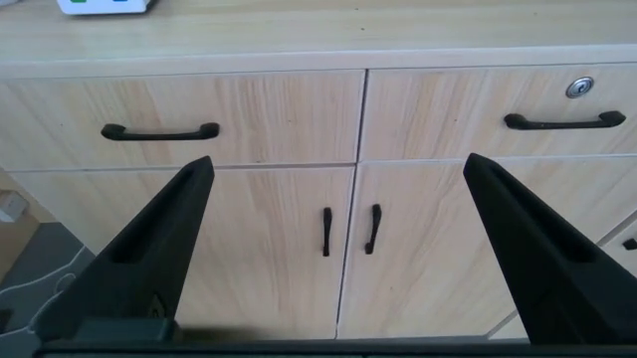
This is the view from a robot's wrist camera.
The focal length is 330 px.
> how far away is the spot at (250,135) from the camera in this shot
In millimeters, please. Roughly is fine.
approximately 394 millimetres
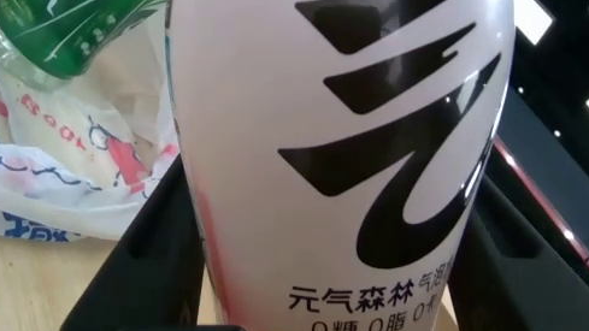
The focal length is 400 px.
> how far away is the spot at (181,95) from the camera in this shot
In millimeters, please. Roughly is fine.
approximately 64 millimetres
